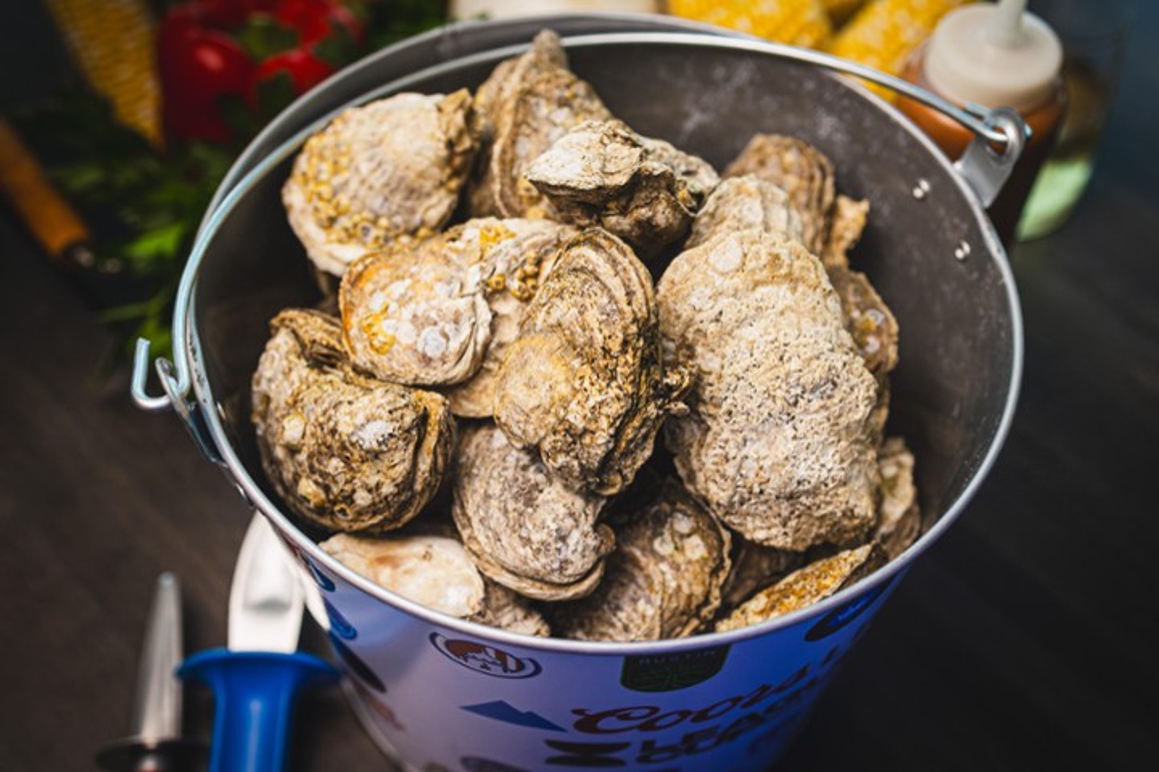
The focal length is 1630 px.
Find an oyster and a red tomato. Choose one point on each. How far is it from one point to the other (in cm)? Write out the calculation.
Oyster: at (770, 394), depth ≈ 47.1 cm
Red tomato: at (198, 74), depth ≈ 72.7 cm
Gap across the image ≈ 26.6 cm
Depth gap = 72.7 - 47.1 = 25.6 cm
Distance = sqrt(gap across the image^2 + depth gap^2) = sqrt(26.6^2 + 25.6^2) = 36.9 cm
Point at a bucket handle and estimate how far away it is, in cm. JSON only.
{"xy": [974, 168], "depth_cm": 52.9}
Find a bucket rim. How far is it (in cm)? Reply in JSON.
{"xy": [580, 644], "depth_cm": 41.5}
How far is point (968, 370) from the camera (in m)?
0.527
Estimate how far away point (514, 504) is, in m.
0.469
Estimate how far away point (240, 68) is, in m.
0.742
